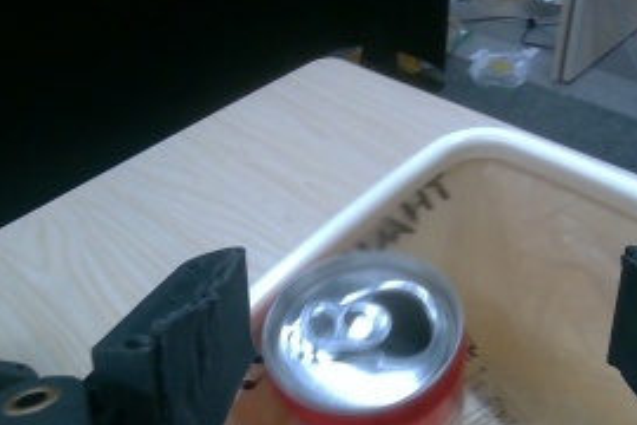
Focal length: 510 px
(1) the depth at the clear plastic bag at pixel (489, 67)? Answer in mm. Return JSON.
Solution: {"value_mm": 1757}
